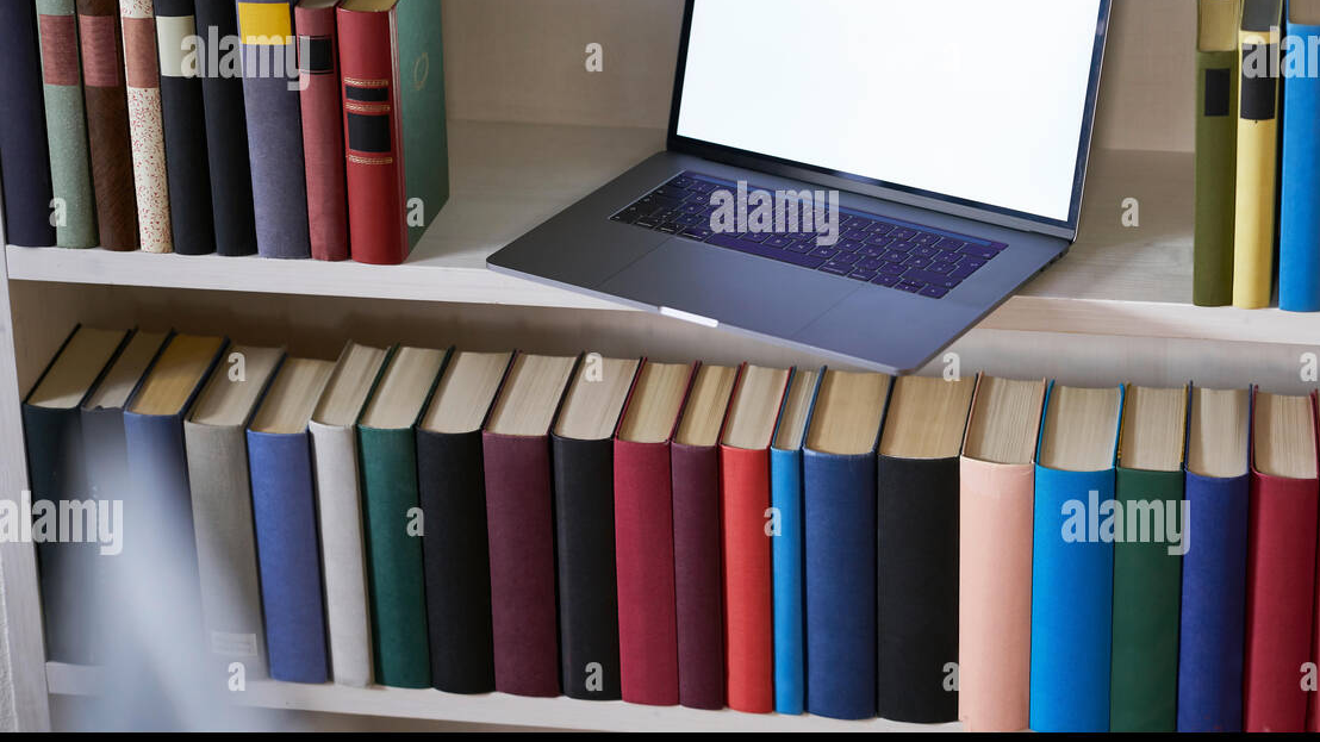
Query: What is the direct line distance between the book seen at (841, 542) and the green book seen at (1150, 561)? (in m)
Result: ~0.204 meters
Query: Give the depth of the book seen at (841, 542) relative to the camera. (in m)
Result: ~1.736 meters
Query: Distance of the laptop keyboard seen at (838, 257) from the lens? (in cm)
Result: ~167.9 centimeters
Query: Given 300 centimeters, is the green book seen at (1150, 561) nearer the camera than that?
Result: yep
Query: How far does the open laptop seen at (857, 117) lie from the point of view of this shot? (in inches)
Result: ~69.2 inches
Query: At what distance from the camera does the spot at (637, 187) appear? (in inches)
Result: ~69.6 inches
